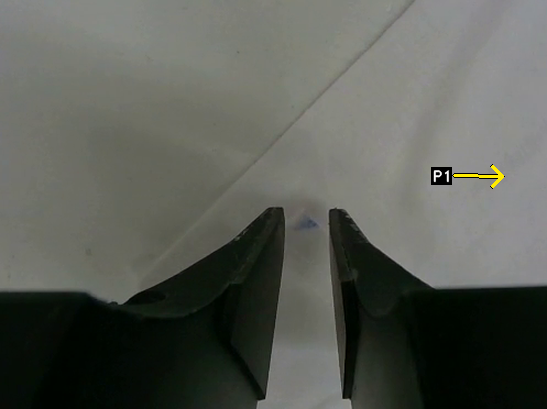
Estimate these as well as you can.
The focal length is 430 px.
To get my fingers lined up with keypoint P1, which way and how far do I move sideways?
7.9 centimetres right
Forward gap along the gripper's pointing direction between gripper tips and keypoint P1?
2.5 centimetres
